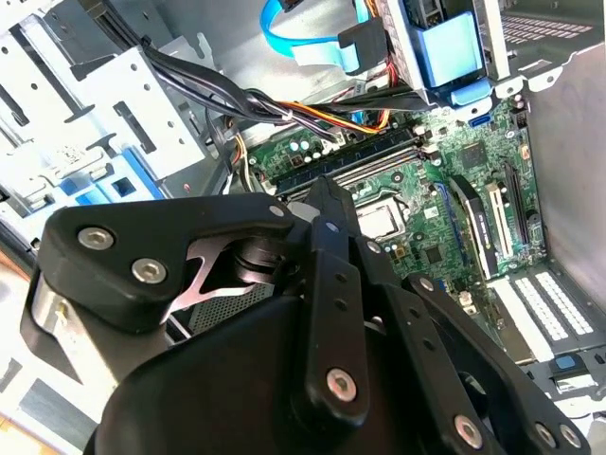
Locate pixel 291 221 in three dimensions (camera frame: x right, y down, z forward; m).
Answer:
(-0.003, -0.001, 0.119)

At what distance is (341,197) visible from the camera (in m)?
0.151

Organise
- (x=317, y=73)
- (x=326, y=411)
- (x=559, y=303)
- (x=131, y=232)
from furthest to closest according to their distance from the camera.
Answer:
1. (x=559, y=303)
2. (x=317, y=73)
3. (x=131, y=232)
4. (x=326, y=411)

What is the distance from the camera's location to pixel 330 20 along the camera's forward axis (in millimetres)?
306

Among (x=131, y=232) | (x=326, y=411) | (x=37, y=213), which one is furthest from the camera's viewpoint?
(x=37, y=213)

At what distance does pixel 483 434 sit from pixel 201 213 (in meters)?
0.078

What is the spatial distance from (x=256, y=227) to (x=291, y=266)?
0.056 feet

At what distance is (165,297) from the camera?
0.071 m

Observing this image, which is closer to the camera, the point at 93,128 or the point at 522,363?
the point at 93,128

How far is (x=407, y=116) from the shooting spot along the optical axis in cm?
32.8

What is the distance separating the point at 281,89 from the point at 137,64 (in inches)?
7.02

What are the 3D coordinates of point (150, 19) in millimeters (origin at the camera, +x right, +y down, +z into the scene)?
(-114, -154, 278)

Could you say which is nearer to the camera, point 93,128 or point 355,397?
point 355,397

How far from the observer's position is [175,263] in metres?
0.079

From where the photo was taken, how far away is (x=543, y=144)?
31.5 cm

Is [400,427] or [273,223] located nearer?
[400,427]

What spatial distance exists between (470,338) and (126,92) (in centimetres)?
18.2

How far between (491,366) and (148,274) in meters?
0.085

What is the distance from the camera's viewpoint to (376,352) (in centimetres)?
8.6

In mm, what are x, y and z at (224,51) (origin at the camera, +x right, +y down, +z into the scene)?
(-66, -149, 321)

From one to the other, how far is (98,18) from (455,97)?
0.178 m

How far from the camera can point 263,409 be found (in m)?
0.061

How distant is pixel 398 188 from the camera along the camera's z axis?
14.42 inches
